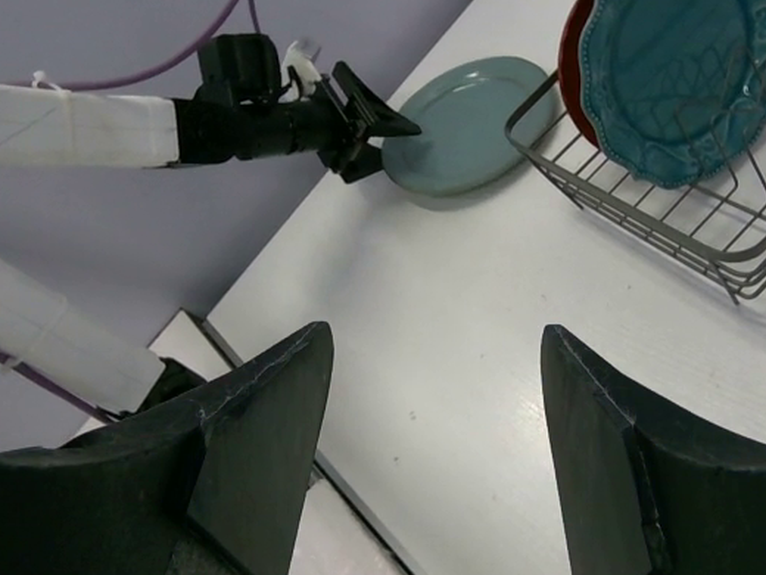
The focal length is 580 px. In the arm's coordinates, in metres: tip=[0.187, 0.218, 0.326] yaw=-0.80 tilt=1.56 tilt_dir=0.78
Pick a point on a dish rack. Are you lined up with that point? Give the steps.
Dish rack: pixel (735, 226)
Where the gripper would land if it went straight down: (697, 567)
Error right in the image ≈ 0.092 m
Error up in the image ≈ 0.237 m
Image right, in the arm's axes = (cos(yaw), sin(yaw)) = (cos(-0.80), sin(-0.80)) = (0.697, -0.717)
Image up, in the arm's axes = (-sin(yaw), cos(yaw)) = (0.717, 0.697)
Move = error right × image right + error up × image up = 0.092 × (0.697, -0.717) + 0.237 × (0.717, 0.697) = (0.234, 0.099) m
New position = tip + move = (0.187, 0.218) + (0.234, 0.099) = (0.421, 0.317) m
Distance to move = √(0.234² + 0.099²) = 0.254 m
Lined up (within 0.02 m)? 0.254 ≥ 0.02, so no
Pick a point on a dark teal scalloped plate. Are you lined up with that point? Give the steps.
Dark teal scalloped plate: pixel (687, 39)
Where the gripper would land if it went straight down: (697, 567)
Error right in the image ≈ 0.105 m
Error up in the image ≈ 0.336 m
Image right, in the arm's axes = (cos(yaw), sin(yaw)) = (cos(-0.80), sin(-0.80)) = (0.697, -0.717)
Image up, in the arm's axes = (-sin(yaw), cos(yaw)) = (0.717, 0.697)
Move = error right × image right + error up × image up = 0.105 × (0.697, -0.717) + 0.336 × (0.717, 0.697) = (0.314, 0.159) m
New position = tip + move = (0.187, 0.218) + (0.314, 0.159) = (0.501, 0.377) m
Distance to move = √(0.314² + 0.159²) = 0.352 m
Lined up (within 0.02 m)? 0.352 ≥ 0.02, so no
